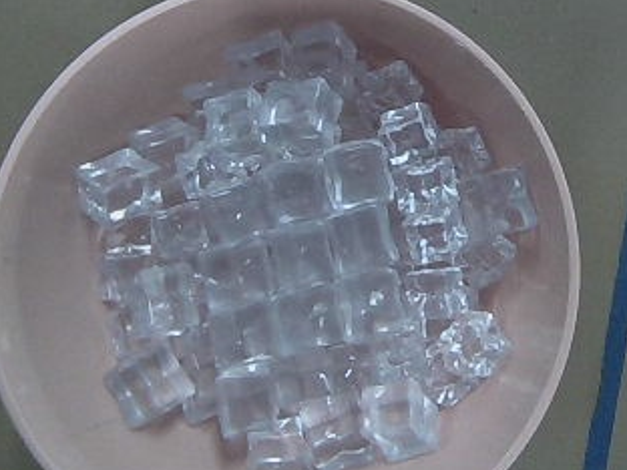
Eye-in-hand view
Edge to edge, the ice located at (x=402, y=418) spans 2.8 cm.
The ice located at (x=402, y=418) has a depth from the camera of 35.7 cm.
